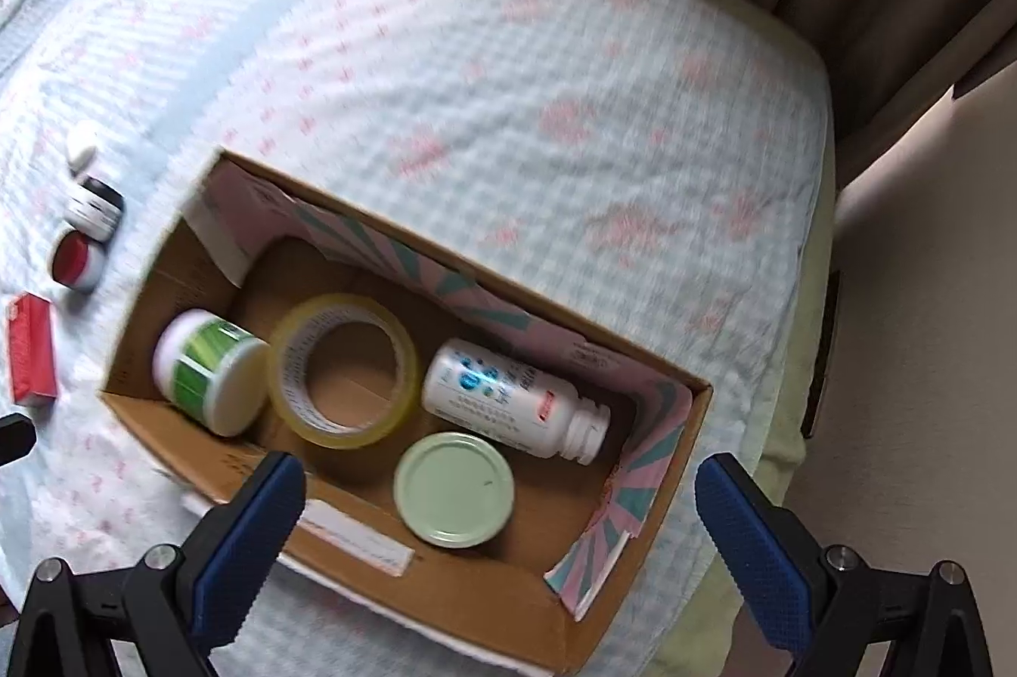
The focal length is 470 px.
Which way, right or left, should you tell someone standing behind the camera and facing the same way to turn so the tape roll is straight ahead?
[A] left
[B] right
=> A
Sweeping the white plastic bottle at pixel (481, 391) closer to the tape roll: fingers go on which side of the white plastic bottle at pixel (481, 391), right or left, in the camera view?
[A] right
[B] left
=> A
